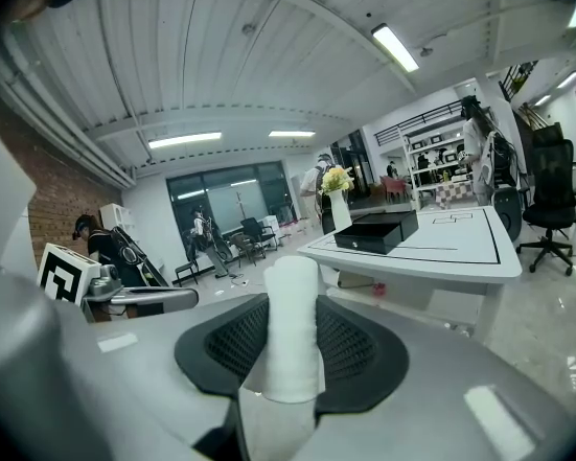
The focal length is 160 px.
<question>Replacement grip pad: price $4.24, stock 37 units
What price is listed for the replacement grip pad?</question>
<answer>$4.24</answer>
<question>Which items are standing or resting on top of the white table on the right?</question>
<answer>A black box and a white vase of flowers</answer>
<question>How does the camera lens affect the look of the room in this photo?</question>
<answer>It gives a wide, fisheye-like view that makes straight lines look curved or tilted.</answer>
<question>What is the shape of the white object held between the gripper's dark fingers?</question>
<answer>Roughly cylindrical</answer>
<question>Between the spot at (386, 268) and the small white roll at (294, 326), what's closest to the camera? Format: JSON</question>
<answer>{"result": "small white roll at (294, 326)"}</answer>
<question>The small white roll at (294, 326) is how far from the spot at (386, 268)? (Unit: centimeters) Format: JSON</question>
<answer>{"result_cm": 41}</answer>
